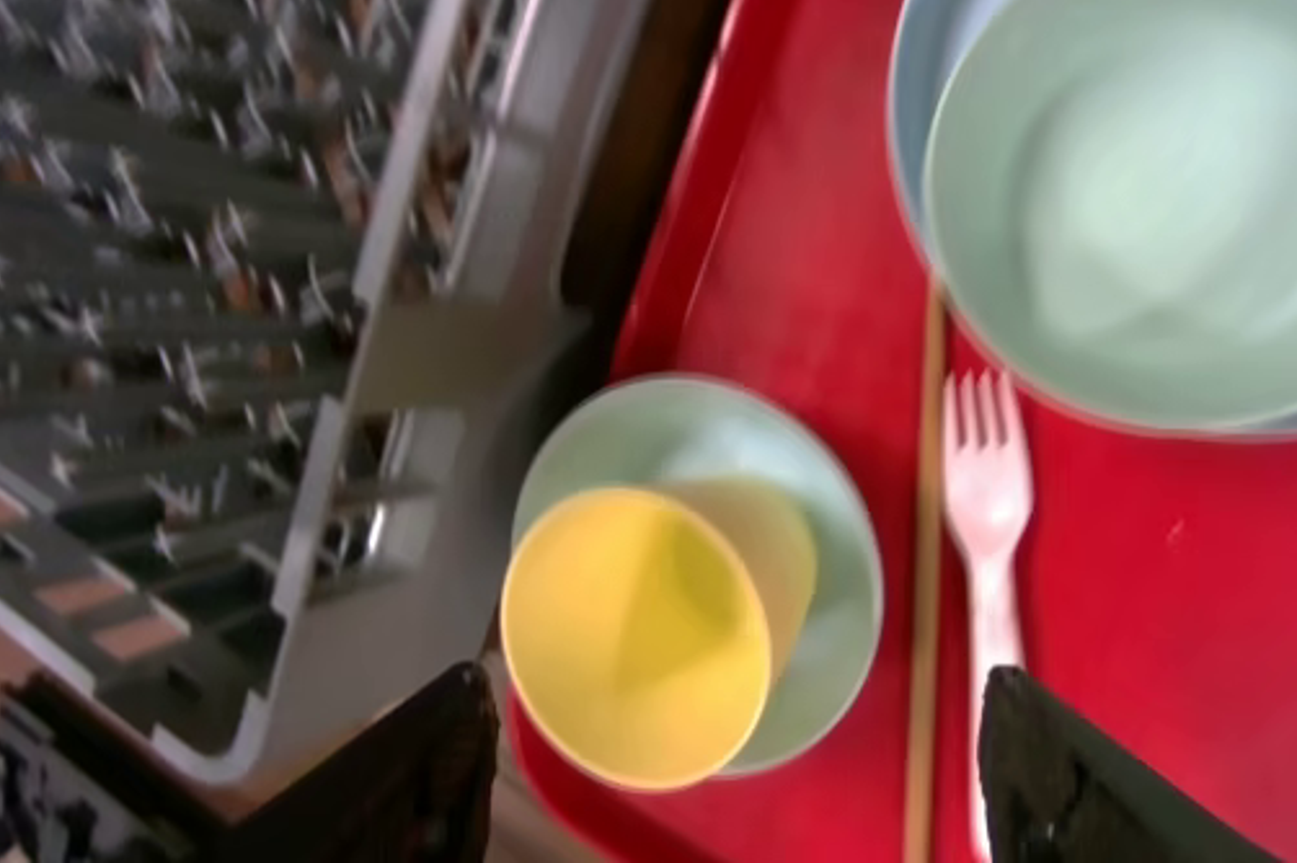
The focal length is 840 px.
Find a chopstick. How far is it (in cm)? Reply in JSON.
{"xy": [926, 616], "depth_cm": 26.4}
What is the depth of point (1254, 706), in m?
0.237
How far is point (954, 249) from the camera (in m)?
0.237
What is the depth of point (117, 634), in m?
0.291
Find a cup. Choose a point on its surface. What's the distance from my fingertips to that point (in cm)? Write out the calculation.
Where the fingertips would meet: pixel (734, 703), depth ~ 9.5 cm
Cup: pixel (660, 569), depth ~ 23.6 cm
Ahead = object depth - fingertip depth = 23.6 - 9.5 = 14.1 cm
Right of the fingertips ~ -2.1 cm
Down from the fingertips ~ 1.4 cm
Straight-line distance = sqrt(ahead**2 + right**2 + down**2) = sqrt(14.1**2 + (-2.1)**2 + 1.4**2) = 14.3 cm
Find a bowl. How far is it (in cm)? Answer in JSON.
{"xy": [1223, 187], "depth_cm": 22.6}
